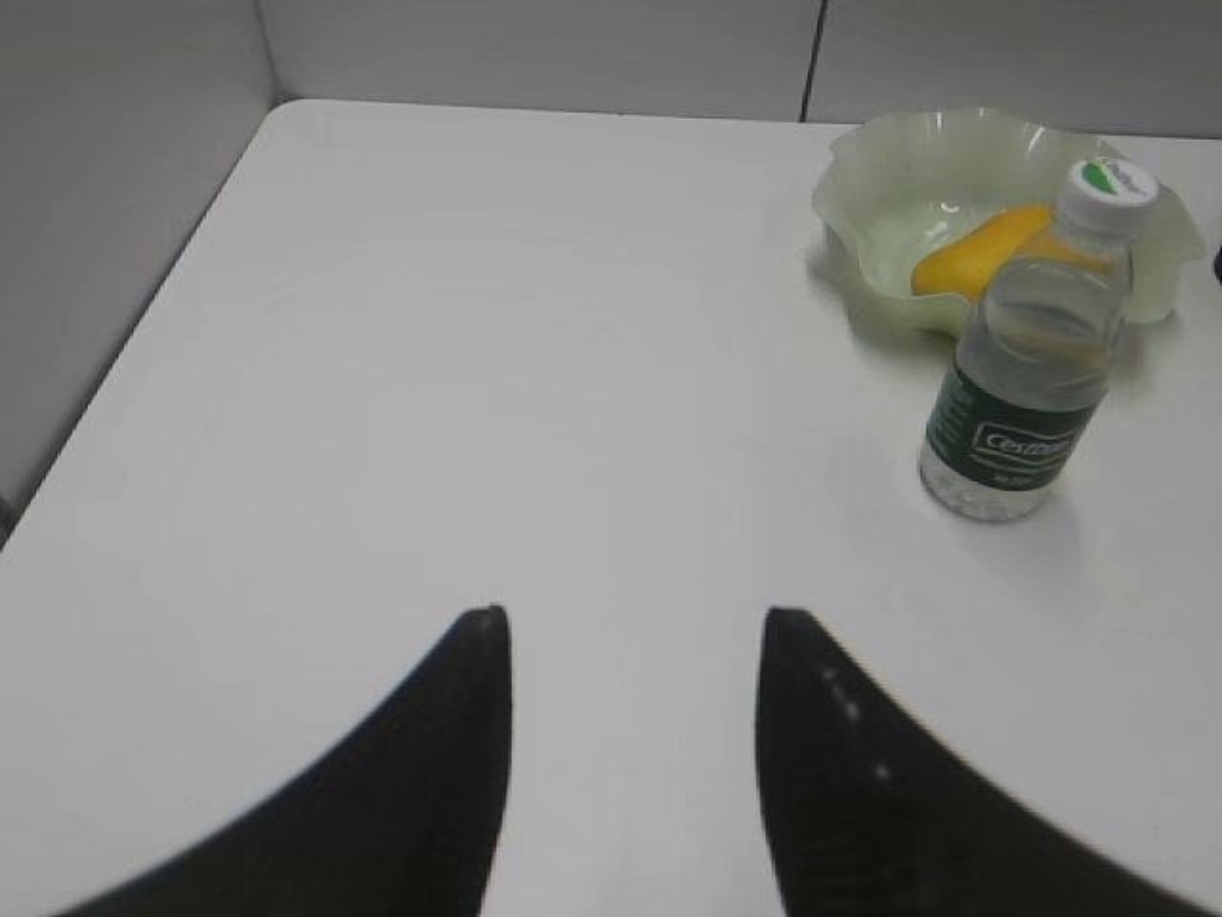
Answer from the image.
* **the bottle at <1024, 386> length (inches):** 7
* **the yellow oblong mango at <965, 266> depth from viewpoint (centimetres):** 51
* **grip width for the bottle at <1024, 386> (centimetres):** 6
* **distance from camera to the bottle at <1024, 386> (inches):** 15
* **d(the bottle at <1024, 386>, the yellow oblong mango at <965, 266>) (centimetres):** 15
